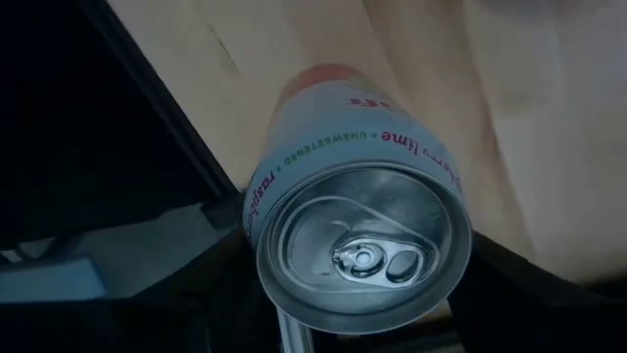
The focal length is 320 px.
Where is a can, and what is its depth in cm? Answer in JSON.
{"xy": [358, 224], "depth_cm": 7.8}
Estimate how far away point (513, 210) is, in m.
0.235
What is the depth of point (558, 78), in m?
0.192
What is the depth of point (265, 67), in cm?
21.7
